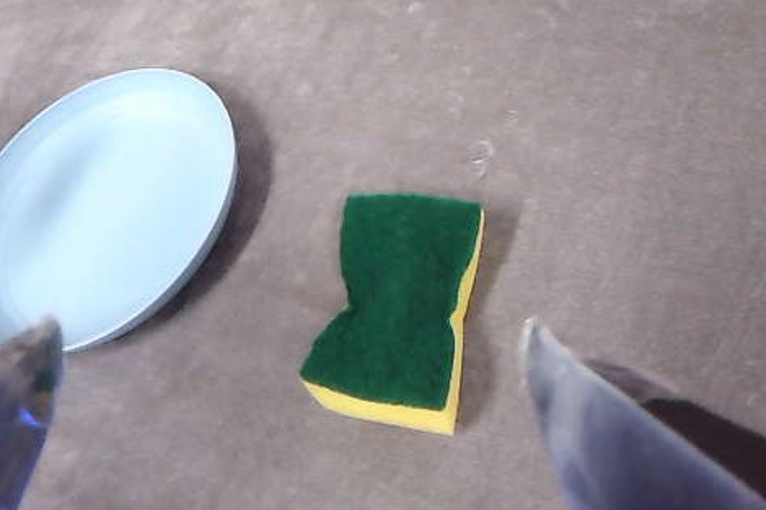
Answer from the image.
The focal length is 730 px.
Q: To reach the sponge, which is stationary, would the plate @ [100, 207] move closer to the camera or farther from the camera?
A: Closer.
Q: Which side of the frame must the plate @ [100, 207] be shifted toward so it is in line with the gripper?
A: Right.
Q: Is the sponge to the right of the plate @ [100, 207] or to the left of it, in the image?
A: Right.
Q: To head to the plate @ [100, 207], should the sponge move down or up in the image?
A: Up.
